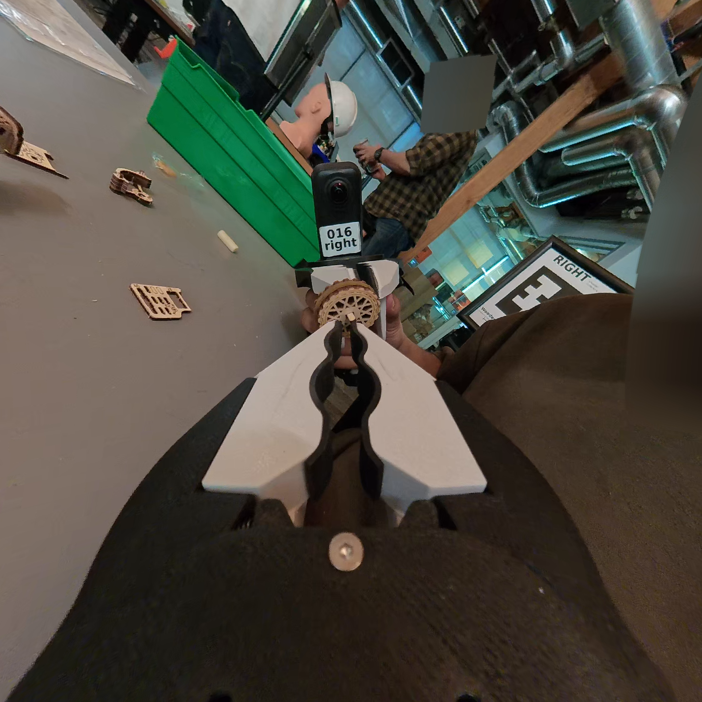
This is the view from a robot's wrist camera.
Operator: Compute the depth of the surface at column 513, row 207 in camera coordinates.
Robot: 449.8 cm
Operator: Check if the surface at column 687, row 621 is closer to camera than the surface at column 117, row 21.
Robot: yes
Operator: Depth-wise, the surface at column 257, row 487 or the surface at column 246, row 614: which comes first?
Robot: the surface at column 246, row 614
Operator: What's the distance from my viewpoint to the surface at column 211, row 451?
Robot: 7.1 cm
Operator: I'm wondering how far the surface at column 687, row 621 is from the surface at column 246, row 614.
Robot: 17.2 cm
Operator: Compute the depth of the surface at column 503, row 195 in camera coordinates.
Robot: 446.0 cm
Operator: What's the 3D distance the surface at column 503, row 195 to the surface at column 513, row 207?
Robot: 24.0 cm
